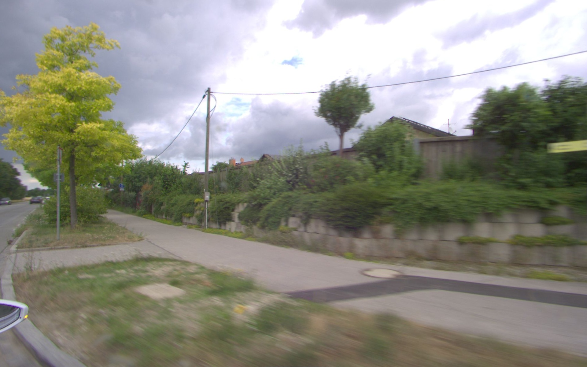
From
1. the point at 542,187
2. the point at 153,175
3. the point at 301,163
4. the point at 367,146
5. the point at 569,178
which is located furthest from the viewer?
the point at 153,175

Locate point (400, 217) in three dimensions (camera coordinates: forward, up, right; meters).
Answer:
(7.05, -0.64, 2.50)

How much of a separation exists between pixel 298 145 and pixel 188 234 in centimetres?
547

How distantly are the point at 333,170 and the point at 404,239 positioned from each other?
3.32m

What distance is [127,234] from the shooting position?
1066 centimetres

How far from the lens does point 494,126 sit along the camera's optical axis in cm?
753

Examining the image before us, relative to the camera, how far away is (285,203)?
10.1 meters

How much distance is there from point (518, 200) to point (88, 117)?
41.8 ft

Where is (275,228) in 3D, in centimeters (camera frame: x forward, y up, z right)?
(1003, -125, -61)

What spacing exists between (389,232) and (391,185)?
1163 millimetres

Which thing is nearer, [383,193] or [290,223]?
[383,193]

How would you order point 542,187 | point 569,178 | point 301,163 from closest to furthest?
1. point 542,187
2. point 569,178
3. point 301,163

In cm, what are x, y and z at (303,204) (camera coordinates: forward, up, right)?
(910, -45, 29)

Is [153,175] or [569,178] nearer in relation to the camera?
[569,178]

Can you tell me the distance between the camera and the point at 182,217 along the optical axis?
59.3 ft

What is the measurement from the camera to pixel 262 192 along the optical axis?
11244 millimetres

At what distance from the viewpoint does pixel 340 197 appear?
787 cm

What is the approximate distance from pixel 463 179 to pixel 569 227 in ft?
8.09

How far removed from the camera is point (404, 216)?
701 centimetres

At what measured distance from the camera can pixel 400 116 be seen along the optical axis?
32.9 ft

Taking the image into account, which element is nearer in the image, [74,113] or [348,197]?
[348,197]

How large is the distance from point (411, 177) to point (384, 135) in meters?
1.65

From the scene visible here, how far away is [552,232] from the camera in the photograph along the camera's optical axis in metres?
6.06
